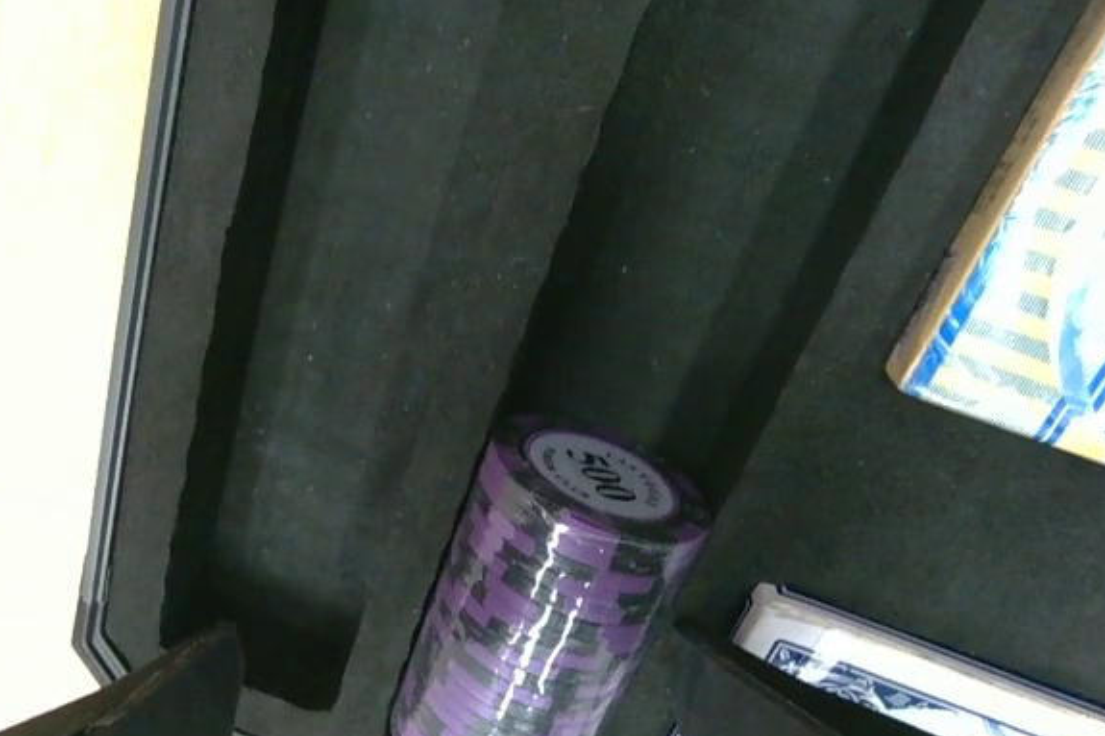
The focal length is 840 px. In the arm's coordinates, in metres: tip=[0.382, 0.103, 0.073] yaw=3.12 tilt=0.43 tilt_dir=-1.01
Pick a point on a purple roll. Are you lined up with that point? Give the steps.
Purple roll: at (550, 619)
Going straight down, the gripper lands at: (453, 642)
Gap right in the image ≈ 0.018 m
Gap up in the image ≈ 0.011 m
Image right, in the arm's axes = (cos(yaw), sin(yaw)) = (cos(3.12), sin(3.12)) = (-1.000, 0.022)
Image up, in the arm's axes = (-sin(yaw), cos(yaw)) = (-0.022, -1.000)
Move = gap right · image right + gap up · image up = 0.018 · (-1.000, 0.022) + 0.011 · (-0.022, -1.000) = (-0.018, -0.011) m
Target = tip + move = (0.382, 0.103) + (-0.018, -0.011) = (0.364, 0.092) m
Distance to move = √((-0.018)² + (-0.011)²) = 0.021 m
Lined up (within 0.02 m)? 0.021 ≥ 0.02, so no
